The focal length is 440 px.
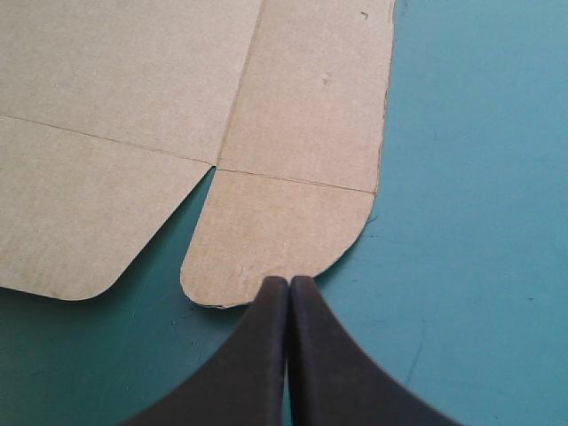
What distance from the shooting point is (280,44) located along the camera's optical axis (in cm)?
31.0

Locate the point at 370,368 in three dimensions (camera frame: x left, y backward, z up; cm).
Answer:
(-1.5, -7.6, -3.0)

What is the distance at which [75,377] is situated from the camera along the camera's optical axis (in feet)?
0.692

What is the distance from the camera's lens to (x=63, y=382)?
0.210 metres

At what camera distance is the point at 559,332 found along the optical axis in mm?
218

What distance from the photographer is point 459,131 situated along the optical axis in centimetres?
27.6

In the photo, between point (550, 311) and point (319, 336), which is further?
point (550, 311)

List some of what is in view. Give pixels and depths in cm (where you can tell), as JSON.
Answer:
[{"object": "flat brown box", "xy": [266, 133]}, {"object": "teal-green cover", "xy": [479, 222], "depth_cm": 24.6}]

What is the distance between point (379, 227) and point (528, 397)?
0.341 ft

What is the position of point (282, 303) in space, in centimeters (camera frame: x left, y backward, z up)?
(0.0, -10.0, -2.6)

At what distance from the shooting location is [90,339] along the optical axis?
0.220 meters

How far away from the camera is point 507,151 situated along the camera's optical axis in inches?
10.58

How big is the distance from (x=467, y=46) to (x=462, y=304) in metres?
0.188

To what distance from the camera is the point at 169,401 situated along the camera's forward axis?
0.210 ft

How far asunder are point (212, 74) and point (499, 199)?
195 mm

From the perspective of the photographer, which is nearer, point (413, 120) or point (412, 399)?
point (412, 399)

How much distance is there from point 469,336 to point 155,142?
0.666 feet

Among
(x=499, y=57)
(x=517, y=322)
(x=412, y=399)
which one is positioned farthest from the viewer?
(x=499, y=57)
